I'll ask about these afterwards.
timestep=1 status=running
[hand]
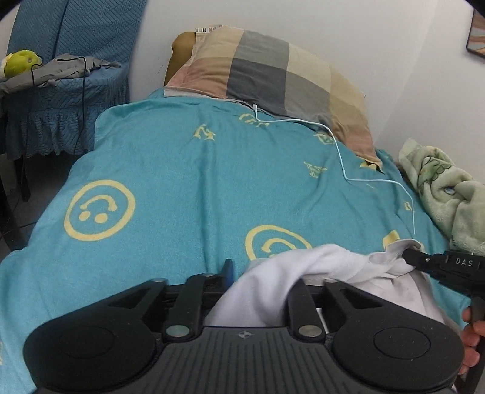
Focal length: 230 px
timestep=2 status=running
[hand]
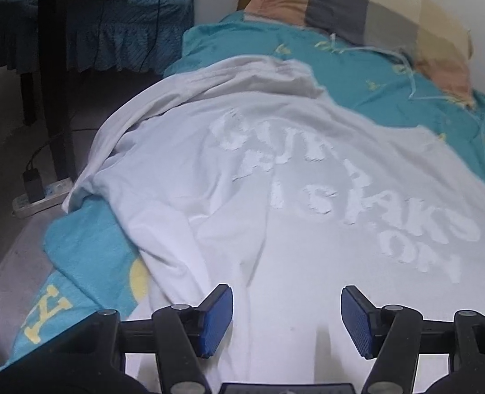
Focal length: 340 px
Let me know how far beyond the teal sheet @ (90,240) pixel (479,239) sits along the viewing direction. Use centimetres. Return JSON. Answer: {"result_cm": 5.4}
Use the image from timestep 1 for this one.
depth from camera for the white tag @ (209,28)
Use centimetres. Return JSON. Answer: {"result_cm": 53.6}
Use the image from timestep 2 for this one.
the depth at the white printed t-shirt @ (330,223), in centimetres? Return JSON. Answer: {"result_cm": 28.8}
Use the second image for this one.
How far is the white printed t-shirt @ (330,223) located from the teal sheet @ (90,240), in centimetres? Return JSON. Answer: {"result_cm": 20.5}
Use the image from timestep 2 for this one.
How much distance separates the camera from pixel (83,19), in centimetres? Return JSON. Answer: {"result_cm": 74.9}
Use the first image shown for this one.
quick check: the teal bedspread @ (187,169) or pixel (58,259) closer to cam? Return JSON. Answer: {"result": "pixel (58,259)"}
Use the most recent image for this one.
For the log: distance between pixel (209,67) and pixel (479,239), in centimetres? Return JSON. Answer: {"result_cm": 39.3}
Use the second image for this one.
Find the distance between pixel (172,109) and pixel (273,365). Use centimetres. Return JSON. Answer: {"result_cm": 30.4}
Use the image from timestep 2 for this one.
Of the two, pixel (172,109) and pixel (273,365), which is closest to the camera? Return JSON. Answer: {"result": "pixel (273,365)"}
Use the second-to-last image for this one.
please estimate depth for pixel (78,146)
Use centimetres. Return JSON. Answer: {"result_cm": 48.4}
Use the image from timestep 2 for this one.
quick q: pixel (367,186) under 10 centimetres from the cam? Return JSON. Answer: {"result": false}
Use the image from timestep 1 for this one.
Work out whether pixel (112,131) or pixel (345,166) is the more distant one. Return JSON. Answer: {"result": "pixel (345,166)"}
